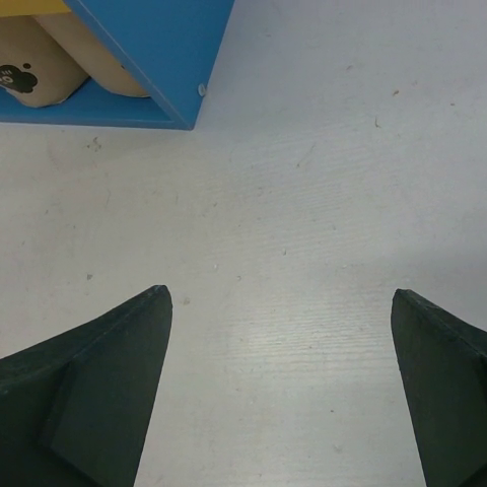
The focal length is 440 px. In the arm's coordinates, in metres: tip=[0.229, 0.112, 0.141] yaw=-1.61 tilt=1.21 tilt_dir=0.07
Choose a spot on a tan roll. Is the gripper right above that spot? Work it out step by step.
Tan roll: at (6, 46)
Where the gripper would land: (347, 340)
Gap right in the image ≈ -0.252 m
Gap up in the image ≈ 0.231 m
Image right, in the arm's axes = (cos(yaw), sin(yaw)) = (cos(-1.61), sin(-1.61)) = (-0.039, -0.999)
Image up, in the arm's axes = (-sin(yaw), cos(yaw)) = (0.999, -0.039)
Move = gap right × image right + gap up × image up = -0.252 × (-0.039, -0.999) + 0.231 × (0.999, -0.039) = (0.241, 0.243) m
Target = tip + move = (0.229, 0.112) + (0.241, 0.243) = (0.470, 0.355) m
Length of the move = √(0.241² + 0.243²) = 0.342 m
Lined up (within 0.02 m)? 0.342 ≥ 0.02, so no
